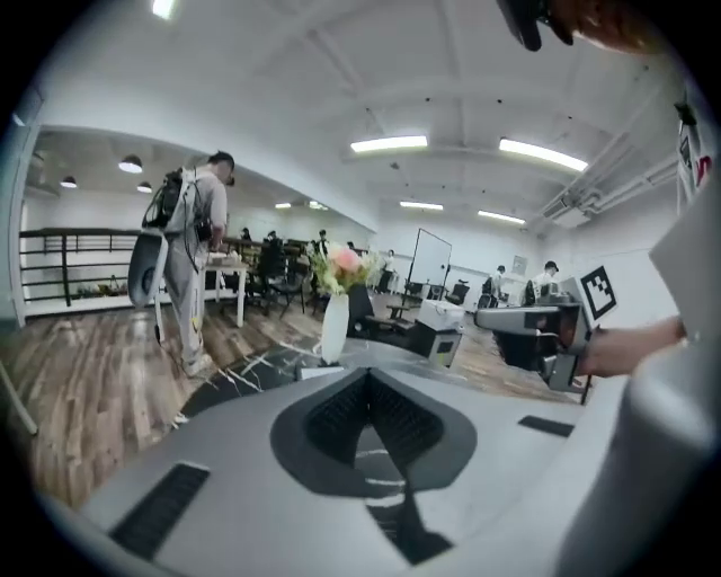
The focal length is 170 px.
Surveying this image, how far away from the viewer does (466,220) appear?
466.7 cm

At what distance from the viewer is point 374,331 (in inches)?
56.98

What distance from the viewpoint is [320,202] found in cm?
367.1

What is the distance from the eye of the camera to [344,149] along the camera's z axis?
3.370 m

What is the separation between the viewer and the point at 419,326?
179.7 centimetres

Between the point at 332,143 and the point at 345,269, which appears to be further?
the point at 332,143

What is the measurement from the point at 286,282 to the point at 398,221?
420.8cm

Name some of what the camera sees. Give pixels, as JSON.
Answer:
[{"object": "backpack", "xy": [166, 201]}]

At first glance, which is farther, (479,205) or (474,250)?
(474,250)

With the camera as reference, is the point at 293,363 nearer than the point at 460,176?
Yes

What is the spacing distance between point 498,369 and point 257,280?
3715mm

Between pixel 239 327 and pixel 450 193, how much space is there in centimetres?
556.3

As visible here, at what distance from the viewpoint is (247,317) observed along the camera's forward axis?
2.052 meters

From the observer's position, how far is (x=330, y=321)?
47.3cm

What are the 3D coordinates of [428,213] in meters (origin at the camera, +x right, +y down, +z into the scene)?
(2.135, -2.377, 5.090)

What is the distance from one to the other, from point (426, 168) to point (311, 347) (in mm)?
4401

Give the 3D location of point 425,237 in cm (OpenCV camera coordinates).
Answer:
(105.1, -83.3, 271.8)

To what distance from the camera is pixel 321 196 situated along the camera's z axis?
3630 mm
